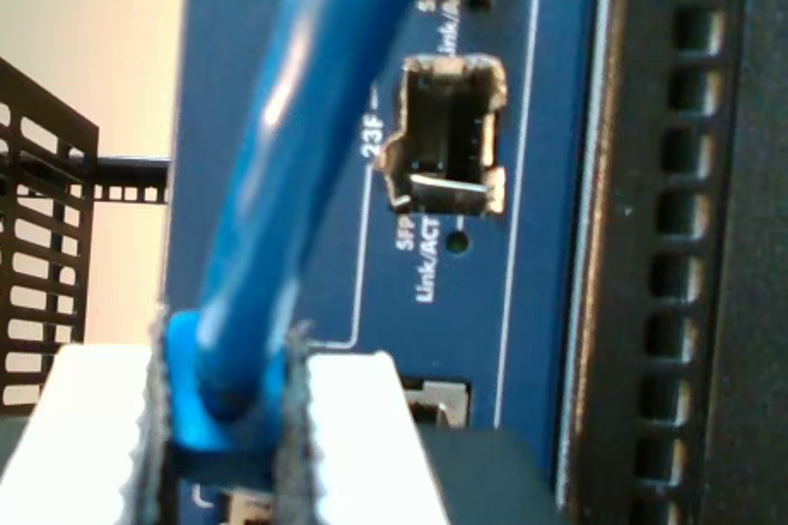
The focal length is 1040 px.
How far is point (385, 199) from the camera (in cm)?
11.3
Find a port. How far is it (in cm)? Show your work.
Location: (440, 159)
Edge pixels: (440, 212), (443, 56)
Size in pixels = √((443 − 440)² + (212 − 56)²) = 156 px
True size ≈ 1.6 cm
Depth = focal length × true size ÷ size in pixels = 1040 × 1.6 ÷ 156 = 10.7 cm
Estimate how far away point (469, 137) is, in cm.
11.1
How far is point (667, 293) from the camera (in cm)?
9.8
